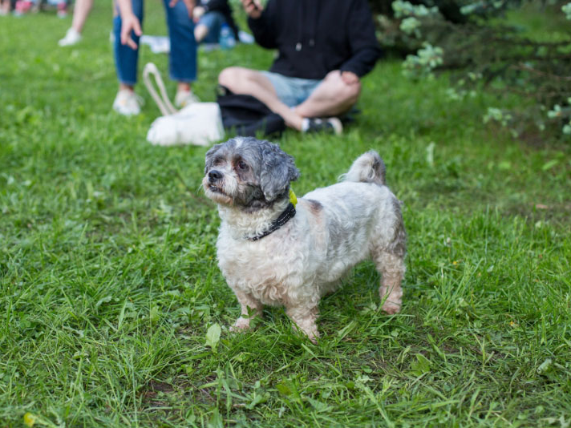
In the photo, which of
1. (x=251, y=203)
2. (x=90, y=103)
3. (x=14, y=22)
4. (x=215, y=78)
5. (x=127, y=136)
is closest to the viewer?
(x=251, y=203)

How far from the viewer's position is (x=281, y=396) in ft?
7.90

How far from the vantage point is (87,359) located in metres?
2.57

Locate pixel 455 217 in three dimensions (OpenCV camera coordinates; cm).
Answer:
(127, 3, 401)

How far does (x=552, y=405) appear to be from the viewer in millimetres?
2296

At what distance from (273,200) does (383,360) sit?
38.1 inches

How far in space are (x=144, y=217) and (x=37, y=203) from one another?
31.8 inches

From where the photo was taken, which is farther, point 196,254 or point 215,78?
point 215,78

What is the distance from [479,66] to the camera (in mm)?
5175

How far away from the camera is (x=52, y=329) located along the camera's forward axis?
2.74 meters

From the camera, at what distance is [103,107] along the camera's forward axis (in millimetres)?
6543

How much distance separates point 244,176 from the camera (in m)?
2.57

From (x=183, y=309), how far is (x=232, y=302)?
30 centimetres

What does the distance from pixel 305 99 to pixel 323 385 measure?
410cm

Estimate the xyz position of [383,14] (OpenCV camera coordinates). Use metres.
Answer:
(1.56, -3.17, 8.52)

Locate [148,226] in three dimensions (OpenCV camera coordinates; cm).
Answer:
(-100, 9, 394)

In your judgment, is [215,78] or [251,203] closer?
[251,203]

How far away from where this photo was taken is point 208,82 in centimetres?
796

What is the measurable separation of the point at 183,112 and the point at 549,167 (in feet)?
11.7

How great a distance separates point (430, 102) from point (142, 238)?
4765 millimetres

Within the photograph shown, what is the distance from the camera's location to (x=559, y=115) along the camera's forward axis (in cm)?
446

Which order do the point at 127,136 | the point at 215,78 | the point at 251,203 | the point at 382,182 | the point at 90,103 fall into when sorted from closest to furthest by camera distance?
the point at 251,203, the point at 382,182, the point at 127,136, the point at 90,103, the point at 215,78

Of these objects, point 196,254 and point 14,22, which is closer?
point 196,254
